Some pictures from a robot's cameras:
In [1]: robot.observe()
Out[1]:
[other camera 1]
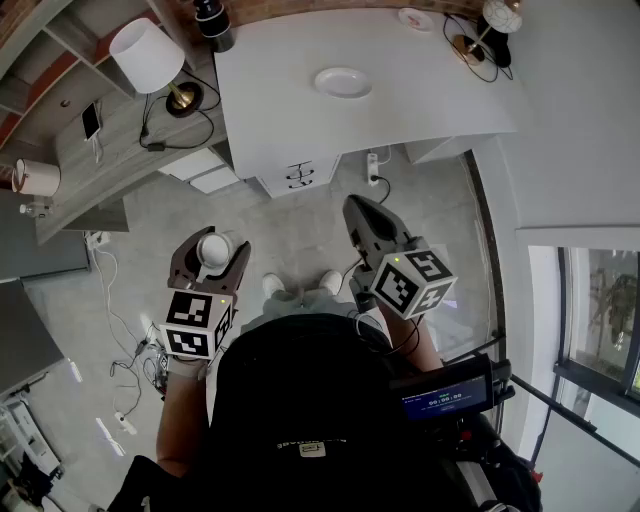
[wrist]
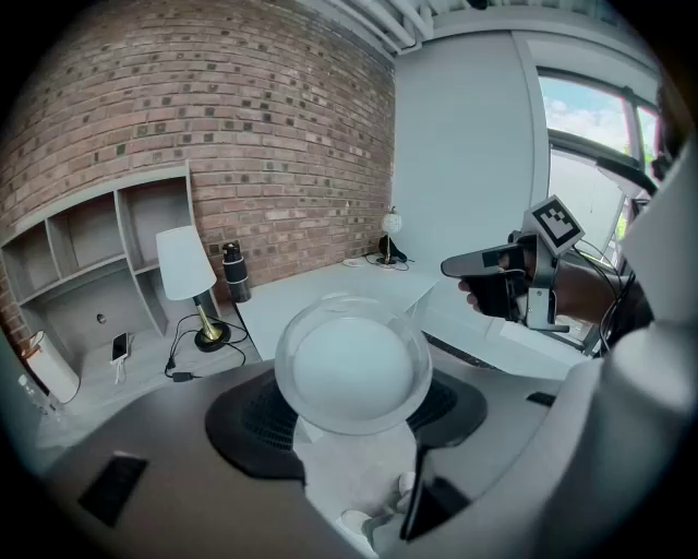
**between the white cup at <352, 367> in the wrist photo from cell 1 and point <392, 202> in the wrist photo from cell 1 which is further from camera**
Point <392, 202> in the wrist photo from cell 1.

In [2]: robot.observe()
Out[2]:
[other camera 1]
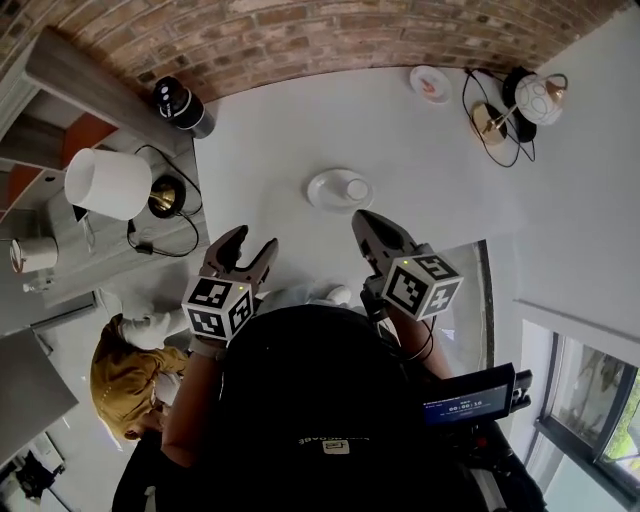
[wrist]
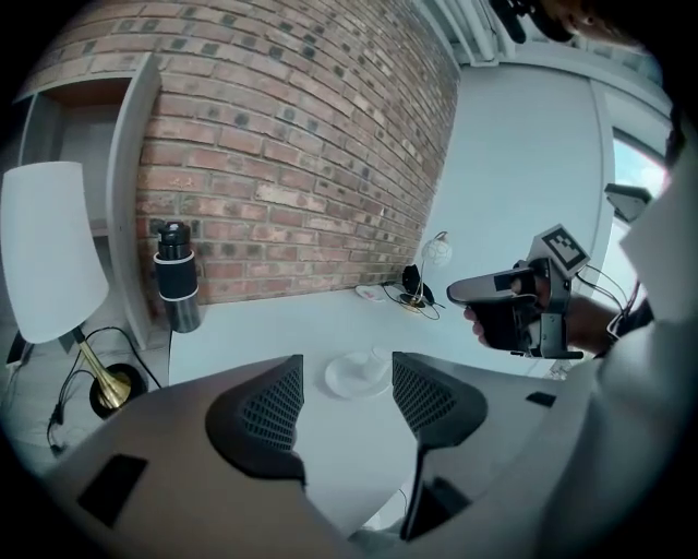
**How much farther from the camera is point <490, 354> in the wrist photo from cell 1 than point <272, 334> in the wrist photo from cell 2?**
62.2 cm.

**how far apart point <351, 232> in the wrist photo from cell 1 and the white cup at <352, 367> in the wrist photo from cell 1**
About 113.8 cm.

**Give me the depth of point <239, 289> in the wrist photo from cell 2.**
About 46.2 cm.

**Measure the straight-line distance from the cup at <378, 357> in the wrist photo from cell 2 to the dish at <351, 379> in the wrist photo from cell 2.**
About 9.0 cm.

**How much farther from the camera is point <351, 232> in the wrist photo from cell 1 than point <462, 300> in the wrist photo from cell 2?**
96.7 cm.

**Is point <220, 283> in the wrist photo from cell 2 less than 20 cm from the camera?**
No.

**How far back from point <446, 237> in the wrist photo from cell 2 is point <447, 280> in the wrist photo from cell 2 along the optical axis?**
About 34.3 cm.

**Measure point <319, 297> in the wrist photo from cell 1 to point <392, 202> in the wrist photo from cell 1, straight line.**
About 110.5 cm.

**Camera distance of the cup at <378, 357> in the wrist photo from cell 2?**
About 32.1 cm.

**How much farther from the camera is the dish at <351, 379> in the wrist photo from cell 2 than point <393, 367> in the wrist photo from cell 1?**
27.5 cm.

